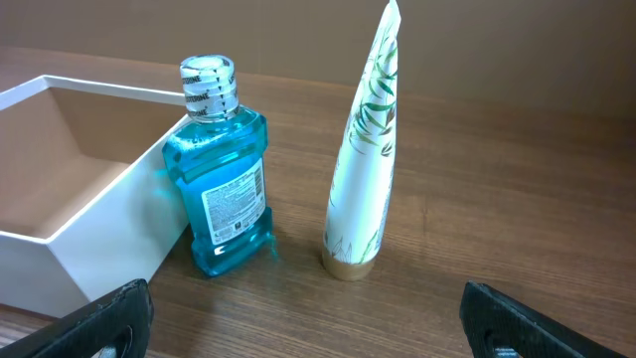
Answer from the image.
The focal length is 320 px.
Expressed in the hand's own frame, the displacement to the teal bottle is 7 cm to the left, 0 cm up and 13 cm forward.
